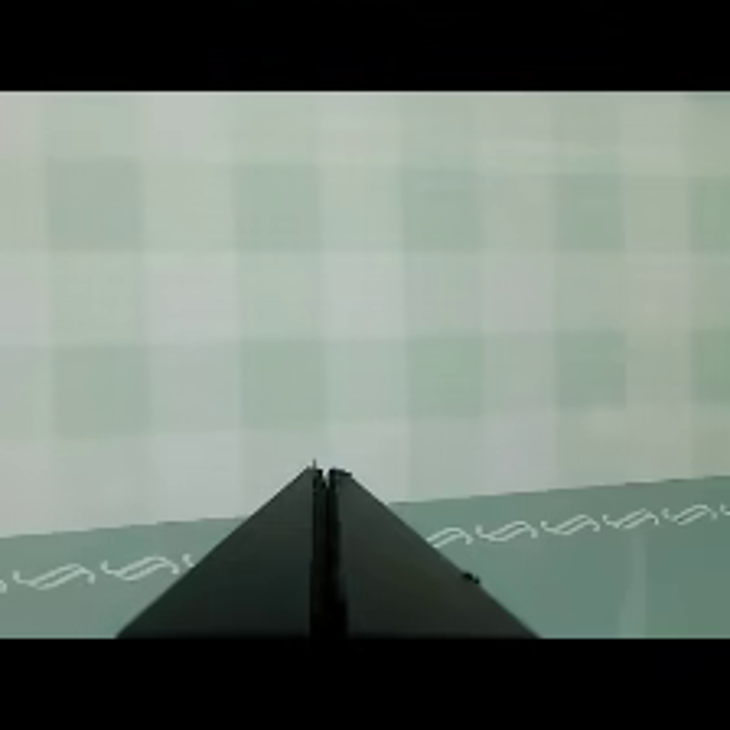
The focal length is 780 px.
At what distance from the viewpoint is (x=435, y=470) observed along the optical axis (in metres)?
0.371

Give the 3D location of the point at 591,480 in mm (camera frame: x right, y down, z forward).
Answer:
(126, 52, 392)

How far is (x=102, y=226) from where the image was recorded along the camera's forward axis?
1.084 ft

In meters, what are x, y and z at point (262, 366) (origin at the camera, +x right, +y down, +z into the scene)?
(-0.035, -0.005, 0.349)

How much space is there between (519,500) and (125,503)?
186 mm

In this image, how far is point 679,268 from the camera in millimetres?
399

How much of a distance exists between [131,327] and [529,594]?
0.749ft

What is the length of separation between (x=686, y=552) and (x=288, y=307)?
0.797ft

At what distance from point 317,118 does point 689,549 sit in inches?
11.27

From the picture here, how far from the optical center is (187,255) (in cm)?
33.9

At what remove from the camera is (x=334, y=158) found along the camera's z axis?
35.4 cm

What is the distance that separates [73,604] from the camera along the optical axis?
1.091 feet

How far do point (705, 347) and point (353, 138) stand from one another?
0.694 feet

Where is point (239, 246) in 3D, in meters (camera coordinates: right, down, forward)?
(-0.044, -0.058, 0.345)

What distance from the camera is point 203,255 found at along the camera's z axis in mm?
341

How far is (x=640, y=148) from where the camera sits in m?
0.391

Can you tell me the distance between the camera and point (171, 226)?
337mm

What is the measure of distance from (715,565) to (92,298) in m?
0.338
